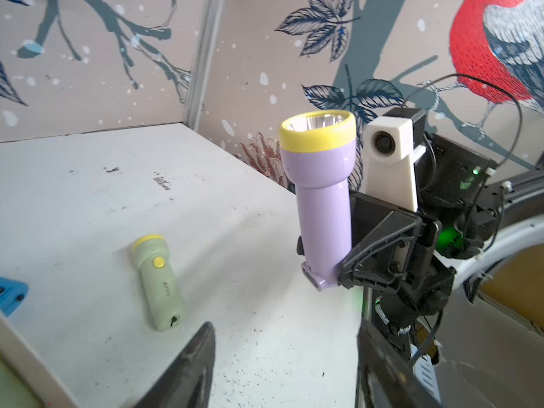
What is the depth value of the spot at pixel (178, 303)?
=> 29.0 cm
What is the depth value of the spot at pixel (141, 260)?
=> 32.0 cm
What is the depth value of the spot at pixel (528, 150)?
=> 49.5 cm
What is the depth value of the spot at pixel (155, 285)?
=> 29.7 cm
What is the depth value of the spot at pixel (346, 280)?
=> 16.9 cm
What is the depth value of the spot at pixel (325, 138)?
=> 11.8 cm
